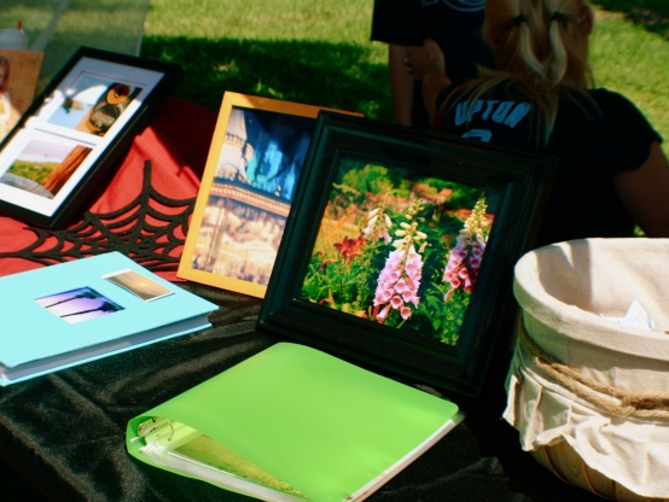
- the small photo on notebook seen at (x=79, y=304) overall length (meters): 0.1
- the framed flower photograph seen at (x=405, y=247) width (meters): 0.3
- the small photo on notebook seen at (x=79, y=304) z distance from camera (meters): 1.4
